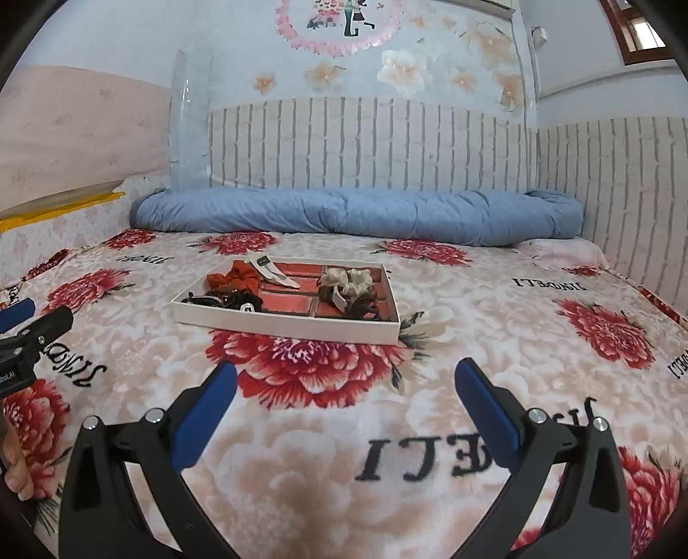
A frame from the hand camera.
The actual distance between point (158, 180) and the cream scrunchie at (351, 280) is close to 134.1 cm.
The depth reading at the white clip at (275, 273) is 50.5 cm.
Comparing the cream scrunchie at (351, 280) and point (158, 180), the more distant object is point (158, 180).
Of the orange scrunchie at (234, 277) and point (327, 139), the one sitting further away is point (327, 139).
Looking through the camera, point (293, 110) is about 113.2 cm away.
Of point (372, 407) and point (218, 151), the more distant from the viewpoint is point (218, 151).
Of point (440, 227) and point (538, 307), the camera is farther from point (440, 227).
